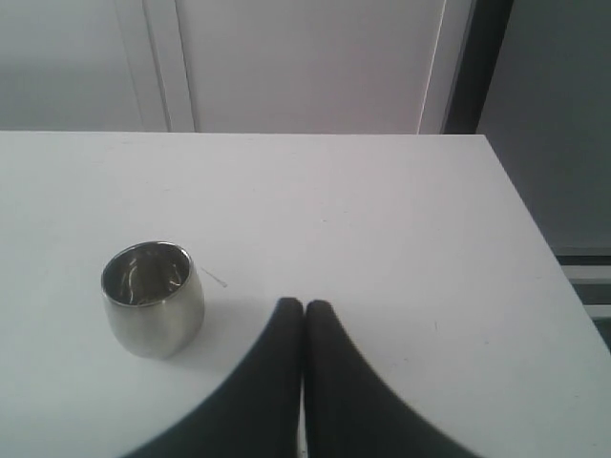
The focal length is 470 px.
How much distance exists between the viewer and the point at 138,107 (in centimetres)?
110.4

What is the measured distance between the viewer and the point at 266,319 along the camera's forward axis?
1.426 feet

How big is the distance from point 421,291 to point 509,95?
694 millimetres

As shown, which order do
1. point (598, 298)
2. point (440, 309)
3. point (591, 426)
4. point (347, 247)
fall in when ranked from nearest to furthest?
point (591, 426) → point (440, 309) → point (347, 247) → point (598, 298)

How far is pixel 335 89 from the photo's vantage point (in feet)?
3.459

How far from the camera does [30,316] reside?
17.09 inches

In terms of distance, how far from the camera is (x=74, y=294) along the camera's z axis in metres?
0.455

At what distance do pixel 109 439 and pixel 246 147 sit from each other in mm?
415

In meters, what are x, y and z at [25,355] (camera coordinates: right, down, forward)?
(-0.236, 0.123, 0.402)

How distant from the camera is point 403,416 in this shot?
7.0cm

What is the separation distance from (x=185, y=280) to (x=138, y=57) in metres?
0.793

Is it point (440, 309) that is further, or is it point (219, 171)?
point (219, 171)

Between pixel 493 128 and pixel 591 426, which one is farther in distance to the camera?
pixel 493 128

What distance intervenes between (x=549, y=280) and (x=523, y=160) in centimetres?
69.7

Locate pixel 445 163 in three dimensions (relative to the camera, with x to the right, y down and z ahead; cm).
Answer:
(19.2, -6.3, 64.2)

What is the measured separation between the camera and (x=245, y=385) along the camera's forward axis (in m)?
0.077

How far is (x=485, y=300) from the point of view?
45.6 centimetres

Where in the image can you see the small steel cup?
(154, 299)
